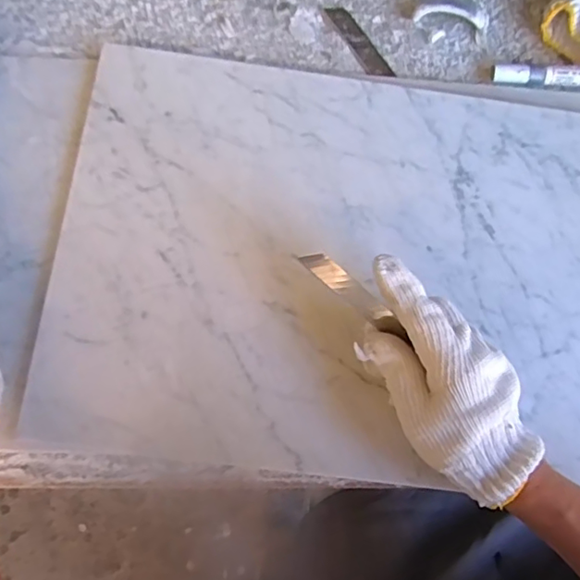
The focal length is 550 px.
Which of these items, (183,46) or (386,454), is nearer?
(386,454)

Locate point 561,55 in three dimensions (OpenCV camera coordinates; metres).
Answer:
(0.238, -0.201, 0.481)

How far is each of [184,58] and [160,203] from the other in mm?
125

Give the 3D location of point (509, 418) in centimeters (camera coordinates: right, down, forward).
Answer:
(13.8, 8.1, 32.5)

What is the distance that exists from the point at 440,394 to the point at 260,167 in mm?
222

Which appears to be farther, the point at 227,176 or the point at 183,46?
the point at 183,46

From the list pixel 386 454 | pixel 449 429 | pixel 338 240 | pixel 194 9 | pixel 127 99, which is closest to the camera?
pixel 449 429

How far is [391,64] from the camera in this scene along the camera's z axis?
1.607ft

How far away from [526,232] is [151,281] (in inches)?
11.12

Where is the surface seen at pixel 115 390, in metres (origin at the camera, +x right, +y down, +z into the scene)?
(-0.118, 0.073, 0.397)

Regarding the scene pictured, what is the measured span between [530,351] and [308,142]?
233 millimetres

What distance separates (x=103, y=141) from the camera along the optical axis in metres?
0.459

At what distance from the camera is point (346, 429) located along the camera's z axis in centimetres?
37.8

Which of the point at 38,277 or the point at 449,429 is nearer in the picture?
the point at 449,429

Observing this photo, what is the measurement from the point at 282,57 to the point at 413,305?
27.5cm

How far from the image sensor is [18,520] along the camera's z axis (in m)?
1.169

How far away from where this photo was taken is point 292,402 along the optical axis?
0.386 m

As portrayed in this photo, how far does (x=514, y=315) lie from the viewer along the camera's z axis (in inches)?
15.47

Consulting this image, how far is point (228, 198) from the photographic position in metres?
0.433

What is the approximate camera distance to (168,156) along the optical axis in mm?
449

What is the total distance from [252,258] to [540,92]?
28.4 centimetres

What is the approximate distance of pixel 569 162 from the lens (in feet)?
1.407

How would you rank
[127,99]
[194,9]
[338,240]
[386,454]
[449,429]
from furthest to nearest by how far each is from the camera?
[194,9] → [127,99] → [338,240] → [386,454] → [449,429]
